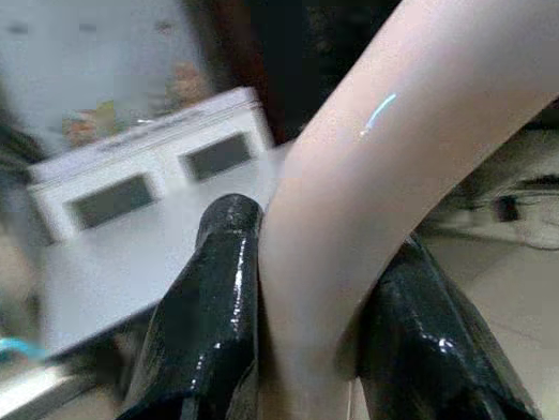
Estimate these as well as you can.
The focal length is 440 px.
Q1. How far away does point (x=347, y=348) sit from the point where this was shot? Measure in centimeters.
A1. ~7.1 cm.

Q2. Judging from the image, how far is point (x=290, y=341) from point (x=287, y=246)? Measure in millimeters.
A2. ~15 mm.

